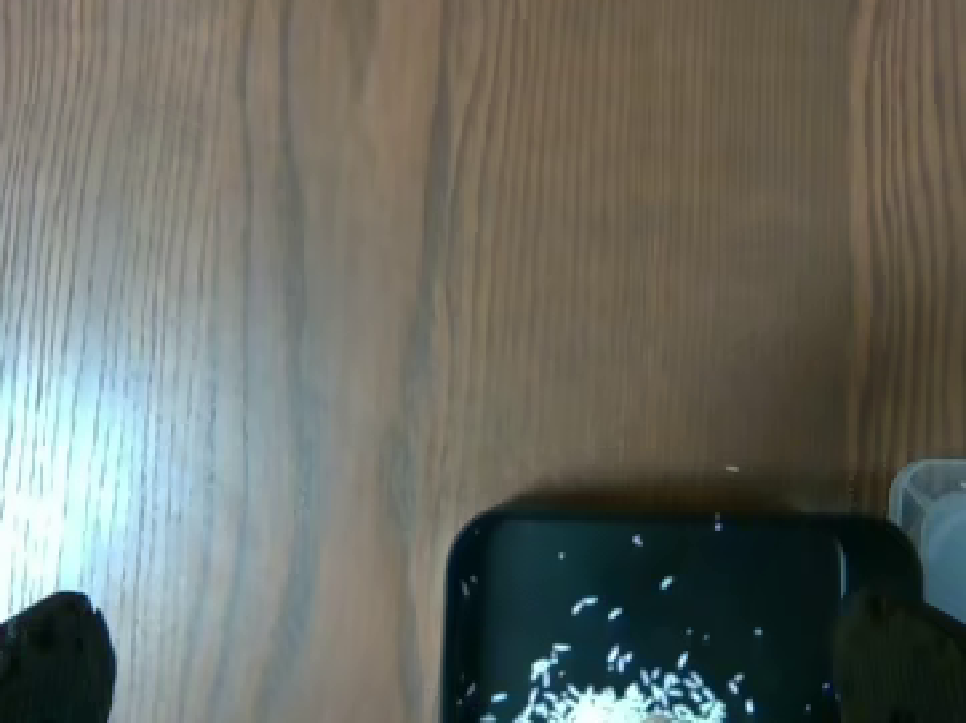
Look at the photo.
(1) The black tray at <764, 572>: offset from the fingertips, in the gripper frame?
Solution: Right by 5.1 inches, down by 7.2 inches and forward by 8.5 inches.
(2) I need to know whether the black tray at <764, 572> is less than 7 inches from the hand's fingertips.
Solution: No.
